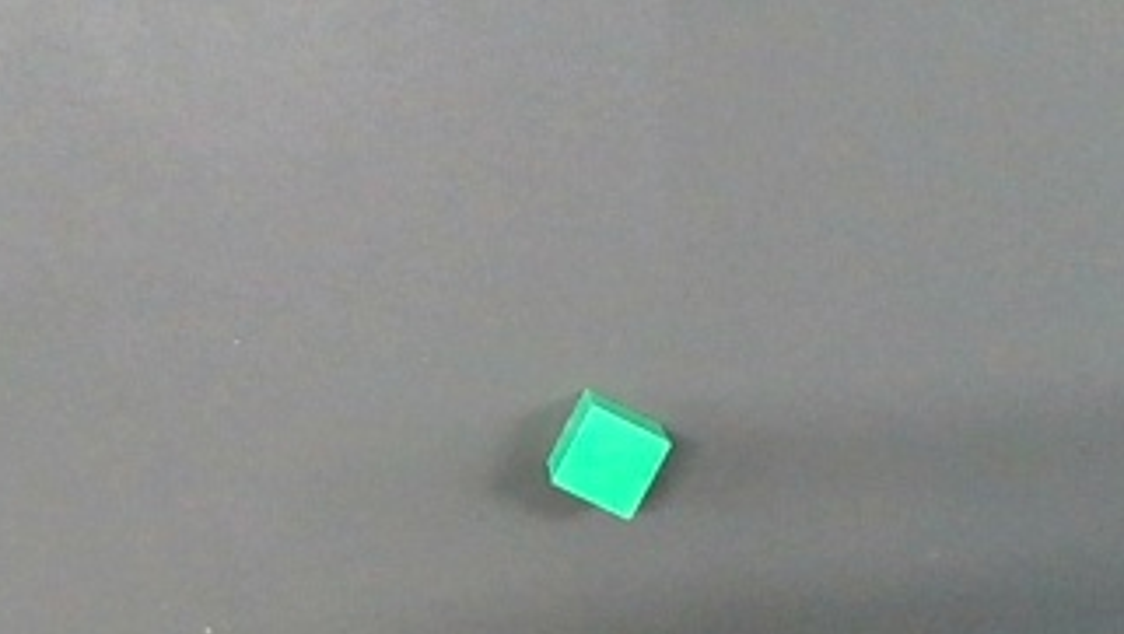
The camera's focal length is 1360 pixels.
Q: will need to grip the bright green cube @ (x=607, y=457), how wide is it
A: roughly 40mm
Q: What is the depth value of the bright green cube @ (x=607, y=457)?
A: roughly 524mm
